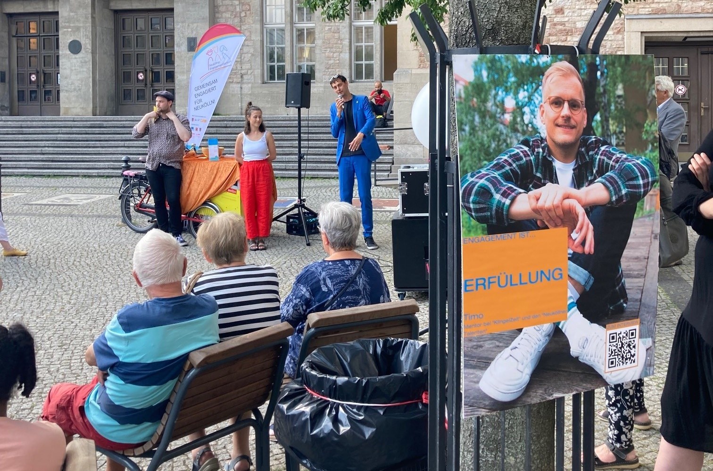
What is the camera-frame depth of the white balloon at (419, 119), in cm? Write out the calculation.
Opposite edges: (427, 82), (426, 148)
Physical size parallel to the image plane: about 39.8 cm
Apparent size = sqrt((427 - 426)^2 + (148 - 82)^2) = 66 px
Focal length: about 800 px
Distance from the camera = focal length * physical size / apparent size = 800 * 39.8 / 66 = 482.4 cm
